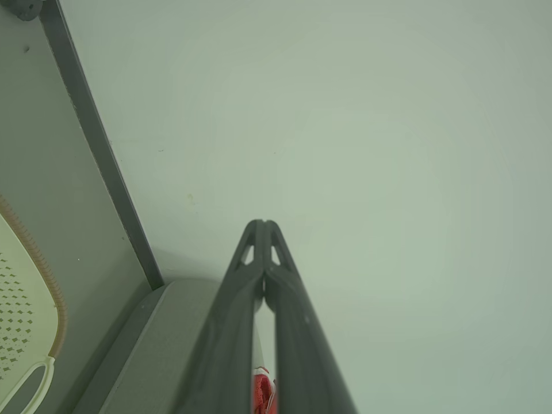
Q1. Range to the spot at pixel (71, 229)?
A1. Approximately 548 mm.

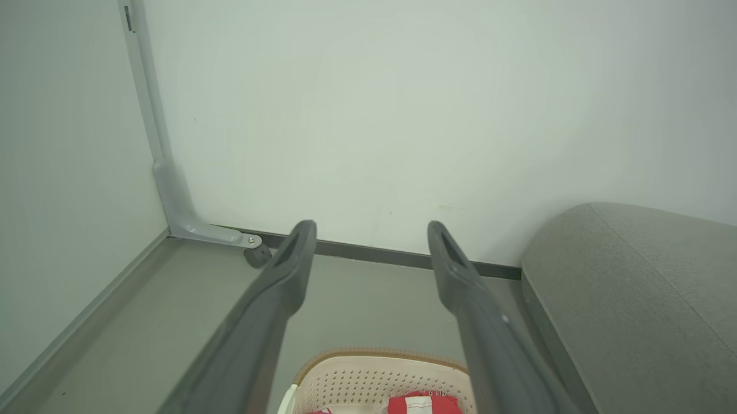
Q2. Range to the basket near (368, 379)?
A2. Approximately 471 mm.

